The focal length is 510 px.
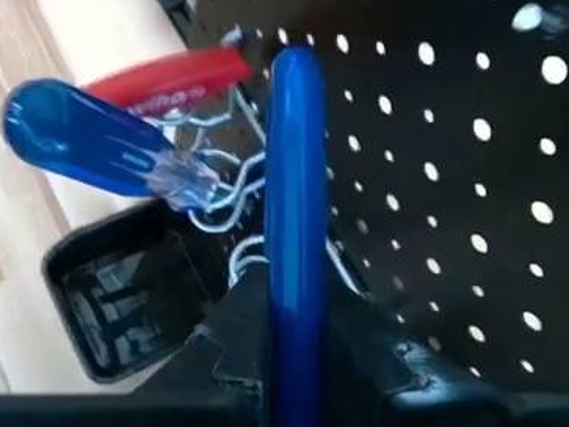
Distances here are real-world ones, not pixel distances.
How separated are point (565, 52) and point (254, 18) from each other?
125 mm

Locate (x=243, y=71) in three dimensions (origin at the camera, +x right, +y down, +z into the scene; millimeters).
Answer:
(-19, -63, 225)

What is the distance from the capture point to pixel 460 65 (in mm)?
143

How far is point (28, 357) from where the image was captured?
38.8cm

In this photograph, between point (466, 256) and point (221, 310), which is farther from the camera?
point (466, 256)

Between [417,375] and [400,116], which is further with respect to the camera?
[400,116]

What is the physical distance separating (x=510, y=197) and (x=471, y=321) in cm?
5.1

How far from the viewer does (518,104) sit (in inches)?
5.29

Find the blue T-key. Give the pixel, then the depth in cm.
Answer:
(292, 236), 9.0 cm

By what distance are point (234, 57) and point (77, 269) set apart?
0.711 feet

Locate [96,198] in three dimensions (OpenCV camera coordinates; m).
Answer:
(-0.171, -0.014, 0.447)

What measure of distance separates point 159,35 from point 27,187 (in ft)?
0.696

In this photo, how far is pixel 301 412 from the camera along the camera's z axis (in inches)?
3.38

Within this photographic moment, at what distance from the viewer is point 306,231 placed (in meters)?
0.090

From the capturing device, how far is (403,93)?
0.163 metres

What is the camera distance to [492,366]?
17.7 cm

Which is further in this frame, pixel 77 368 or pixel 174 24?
pixel 174 24

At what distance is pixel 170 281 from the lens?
381 mm
